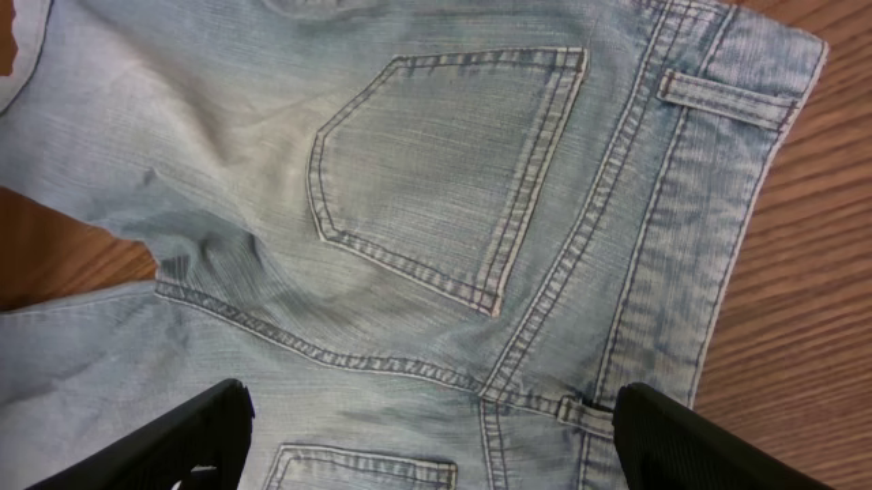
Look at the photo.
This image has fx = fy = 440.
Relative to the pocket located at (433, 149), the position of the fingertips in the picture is lower.
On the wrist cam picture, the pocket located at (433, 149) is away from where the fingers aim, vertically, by 14 mm up.
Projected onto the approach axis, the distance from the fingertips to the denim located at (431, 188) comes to 173 mm.
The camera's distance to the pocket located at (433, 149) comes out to 256 mm.
